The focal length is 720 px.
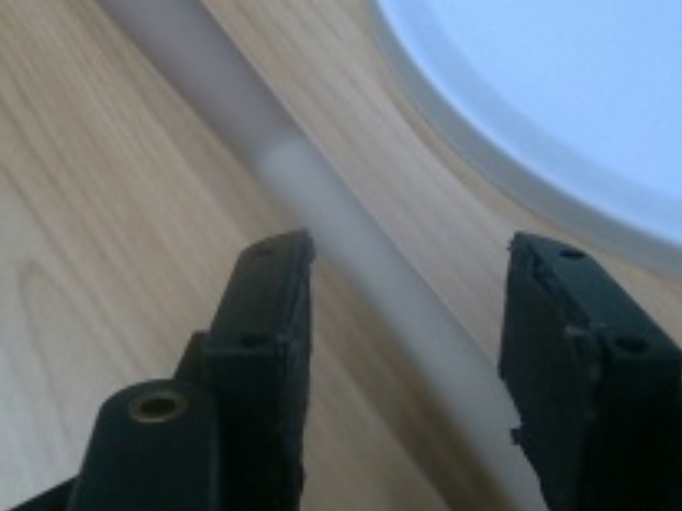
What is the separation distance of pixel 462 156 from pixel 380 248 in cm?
3.4

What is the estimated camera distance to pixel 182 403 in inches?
2.74

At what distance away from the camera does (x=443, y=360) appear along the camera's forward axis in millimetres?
148

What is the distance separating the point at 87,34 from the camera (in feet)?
0.619

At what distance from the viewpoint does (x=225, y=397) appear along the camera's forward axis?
73mm

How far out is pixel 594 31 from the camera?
179 mm

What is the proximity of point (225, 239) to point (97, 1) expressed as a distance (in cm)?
8.1

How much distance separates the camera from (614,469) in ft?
0.245

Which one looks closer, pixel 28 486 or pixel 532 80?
pixel 28 486

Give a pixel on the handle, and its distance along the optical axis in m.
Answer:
(186, 28), 0.180 m

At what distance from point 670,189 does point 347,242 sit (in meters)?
0.073

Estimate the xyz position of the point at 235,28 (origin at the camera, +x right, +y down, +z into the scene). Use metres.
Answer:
(-0.028, -0.060, 0.190)

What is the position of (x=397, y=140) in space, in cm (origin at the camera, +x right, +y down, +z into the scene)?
(1.4, -2.8, 17.6)

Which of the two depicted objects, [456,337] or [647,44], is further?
[647,44]

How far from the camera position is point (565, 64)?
0.573ft

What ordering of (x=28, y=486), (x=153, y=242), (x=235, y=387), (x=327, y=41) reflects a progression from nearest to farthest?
(x=235, y=387) < (x=28, y=486) < (x=153, y=242) < (x=327, y=41)

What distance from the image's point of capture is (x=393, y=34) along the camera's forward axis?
0.176 metres
